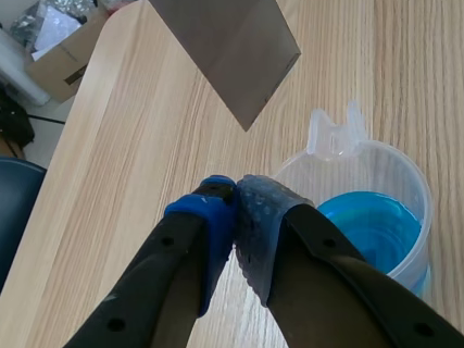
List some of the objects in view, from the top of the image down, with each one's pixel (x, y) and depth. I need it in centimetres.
- cardboard box: [60, 71]; 221.7 cm
- clear plastic cup: [375, 194]; 26.7 cm

